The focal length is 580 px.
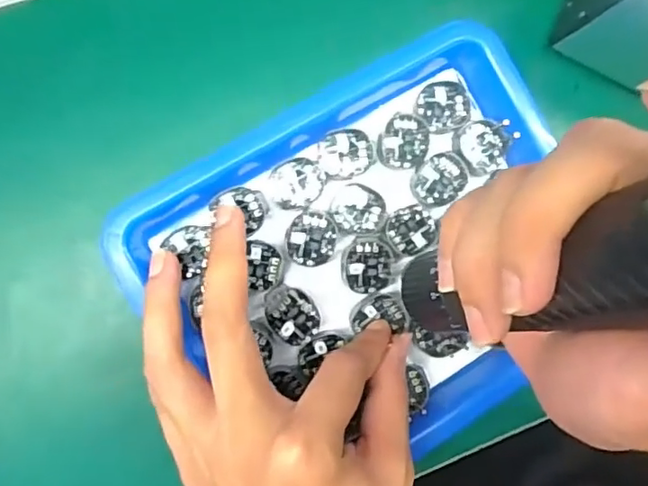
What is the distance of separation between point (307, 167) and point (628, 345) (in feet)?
0.578

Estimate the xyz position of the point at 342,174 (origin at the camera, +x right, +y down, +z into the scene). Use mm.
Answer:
(9, -34, 289)

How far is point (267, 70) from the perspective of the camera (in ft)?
1.124

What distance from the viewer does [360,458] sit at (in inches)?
9.45

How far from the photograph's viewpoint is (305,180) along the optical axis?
286mm

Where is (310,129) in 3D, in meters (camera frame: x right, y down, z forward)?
(-0.007, -0.058, 0.293)

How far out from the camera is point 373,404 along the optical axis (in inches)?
10.08

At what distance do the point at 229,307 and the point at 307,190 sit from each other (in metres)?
0.082

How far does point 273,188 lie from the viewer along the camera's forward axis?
283 mm

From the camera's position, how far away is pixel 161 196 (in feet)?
0.874

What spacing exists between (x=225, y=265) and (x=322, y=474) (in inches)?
3.47

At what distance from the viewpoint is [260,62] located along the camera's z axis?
34.2cm

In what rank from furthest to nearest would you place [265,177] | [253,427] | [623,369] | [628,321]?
[265,177]
[253,427]
[628,321]
[623,369]

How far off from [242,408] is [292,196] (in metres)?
0.108

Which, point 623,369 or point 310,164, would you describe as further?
point 310,164

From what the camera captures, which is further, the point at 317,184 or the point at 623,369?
the point at 317,184

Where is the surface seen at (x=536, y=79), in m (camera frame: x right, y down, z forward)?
(0.122, -0.094, 0.332)

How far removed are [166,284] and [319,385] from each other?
0.078m

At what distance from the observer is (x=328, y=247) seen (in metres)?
0.287

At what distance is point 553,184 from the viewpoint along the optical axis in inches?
5.80

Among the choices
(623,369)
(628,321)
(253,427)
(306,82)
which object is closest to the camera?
(623,369)

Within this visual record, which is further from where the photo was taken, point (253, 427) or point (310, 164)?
point (310, 164)

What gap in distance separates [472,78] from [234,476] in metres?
0.228
